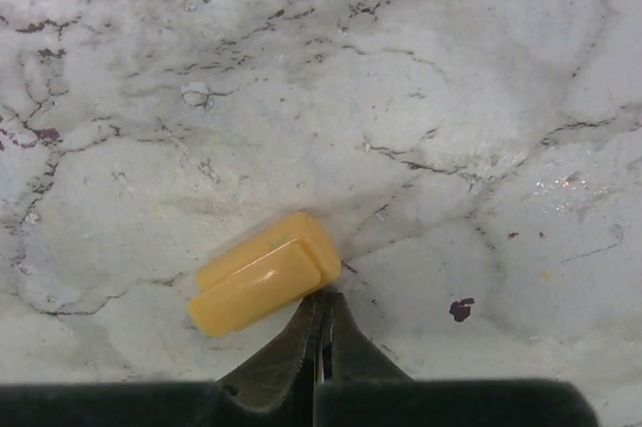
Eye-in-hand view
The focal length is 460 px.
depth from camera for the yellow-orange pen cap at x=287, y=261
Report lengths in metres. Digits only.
0.129
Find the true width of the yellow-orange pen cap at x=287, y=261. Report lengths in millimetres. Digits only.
22
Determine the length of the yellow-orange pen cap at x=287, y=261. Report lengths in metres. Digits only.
0.047
